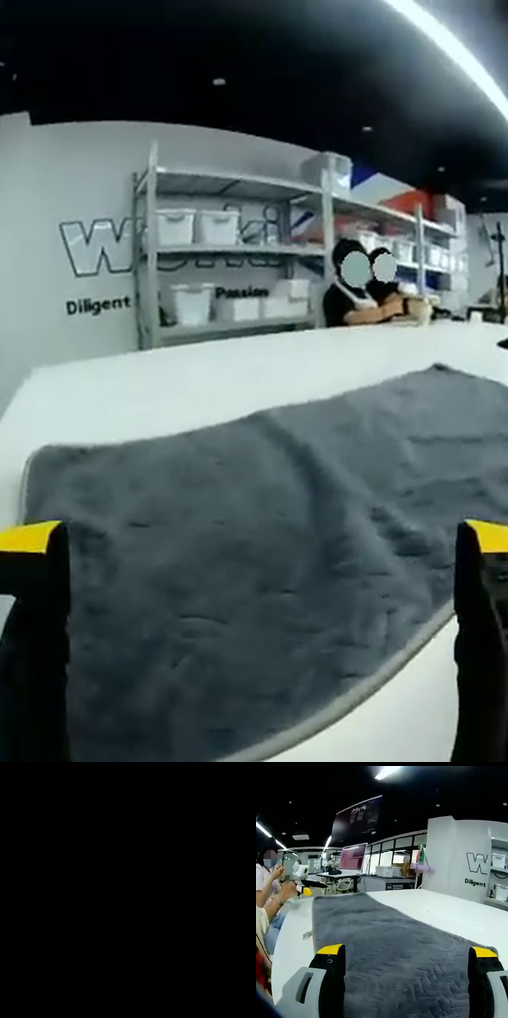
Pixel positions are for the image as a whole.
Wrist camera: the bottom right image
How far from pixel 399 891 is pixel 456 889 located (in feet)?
6.683

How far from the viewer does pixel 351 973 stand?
0.464 ft

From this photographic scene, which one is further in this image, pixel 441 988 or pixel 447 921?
pixel 447 921

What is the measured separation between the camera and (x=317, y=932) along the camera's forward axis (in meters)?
0.247

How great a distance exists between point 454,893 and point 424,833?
241.2 centimetres

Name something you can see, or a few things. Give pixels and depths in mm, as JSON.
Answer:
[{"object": "towel", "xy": [388, 944], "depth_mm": 225}]

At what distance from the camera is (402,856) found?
426.8 cm

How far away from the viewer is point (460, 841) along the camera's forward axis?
196.0 cm

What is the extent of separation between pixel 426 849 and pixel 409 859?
1.370 meters

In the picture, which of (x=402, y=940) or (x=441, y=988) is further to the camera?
(x=402, y=940)

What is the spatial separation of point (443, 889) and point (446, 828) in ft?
5.289

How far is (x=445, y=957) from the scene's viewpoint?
0.168m

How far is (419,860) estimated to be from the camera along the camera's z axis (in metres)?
2.377

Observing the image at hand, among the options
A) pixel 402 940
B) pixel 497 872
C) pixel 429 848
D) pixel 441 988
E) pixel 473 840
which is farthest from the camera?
pixel 429 848

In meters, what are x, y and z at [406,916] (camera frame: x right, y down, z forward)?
(0.088, 0.090, 0.393)

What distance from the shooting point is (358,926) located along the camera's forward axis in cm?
30.2

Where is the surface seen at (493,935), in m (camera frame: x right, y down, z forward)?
(0.367, 0.147, 0.209)

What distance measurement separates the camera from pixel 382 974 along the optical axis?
5.66 inches
